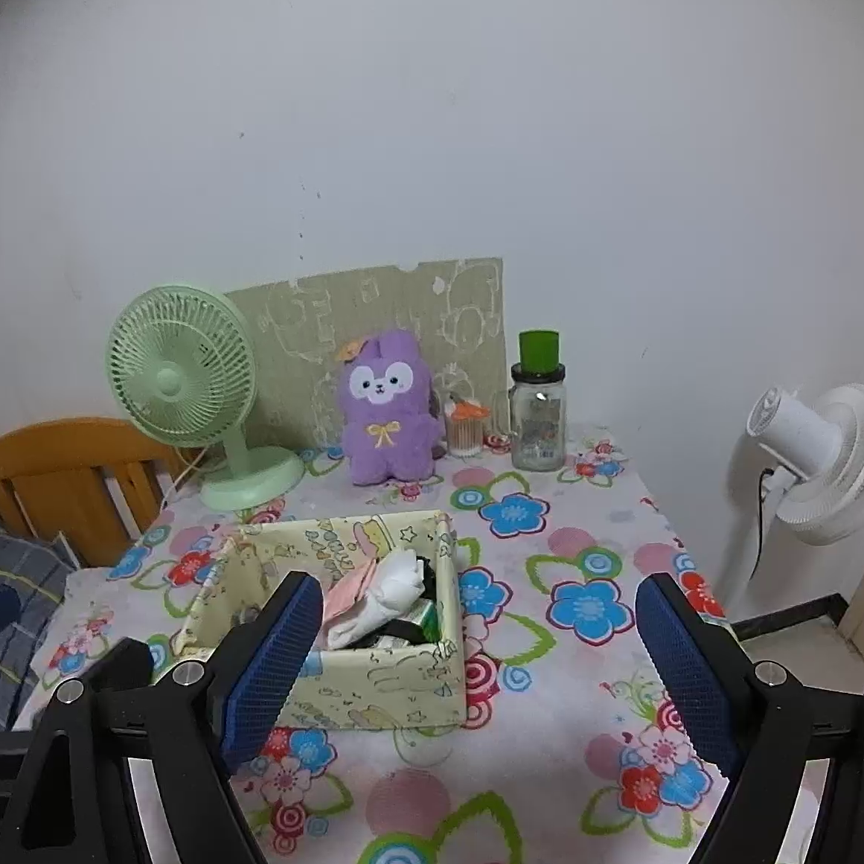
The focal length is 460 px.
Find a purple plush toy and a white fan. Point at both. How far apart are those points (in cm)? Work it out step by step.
Purple plush toy: at (388, 408), depth ≈ 60.7 cm
White fan: at (824, 459), depth ≈ 58.3 cm
Gap in the image plane ≈ 67.9 cm
Depth gap = 60.7 - 58.3 = 2.4 cm
Distance = √(gap in the image plane² + depth gap²) = √(67.9² + 2.4²) = 67.9 cm
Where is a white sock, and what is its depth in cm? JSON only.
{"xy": [395, 580], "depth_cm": 31.4}
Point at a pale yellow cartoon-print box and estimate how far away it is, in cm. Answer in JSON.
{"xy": [393, 679], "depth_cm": 25.5}
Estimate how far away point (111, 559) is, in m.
0.812
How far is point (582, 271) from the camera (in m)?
0.647
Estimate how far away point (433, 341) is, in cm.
68.7
